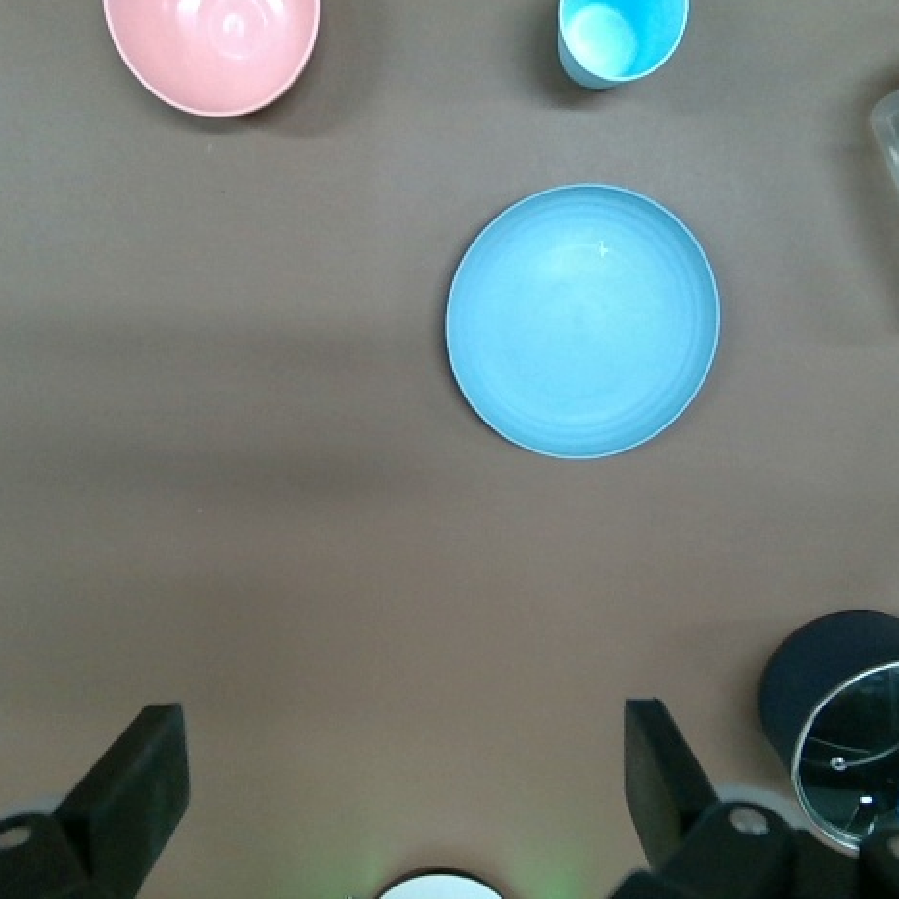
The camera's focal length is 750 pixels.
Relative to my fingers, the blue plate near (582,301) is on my right.
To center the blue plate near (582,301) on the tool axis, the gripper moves 0.108 m right and 0.117 m up.
